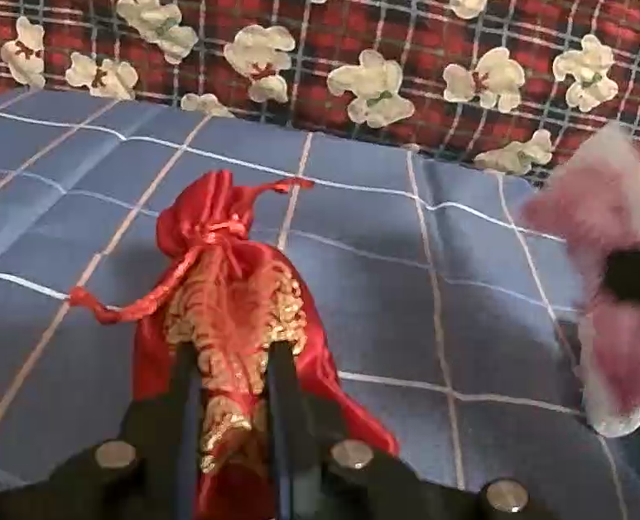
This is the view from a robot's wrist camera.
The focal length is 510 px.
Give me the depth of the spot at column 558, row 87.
~397 millimeters
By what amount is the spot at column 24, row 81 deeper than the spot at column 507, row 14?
~63 millimeters
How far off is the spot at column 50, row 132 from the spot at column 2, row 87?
~165 millimeters
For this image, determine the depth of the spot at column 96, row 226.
~259 millimeters
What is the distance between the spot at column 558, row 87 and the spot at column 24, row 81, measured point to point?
~512 millimeters
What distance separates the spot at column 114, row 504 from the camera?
~66 millimeters
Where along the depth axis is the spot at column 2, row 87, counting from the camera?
~423 millimeters
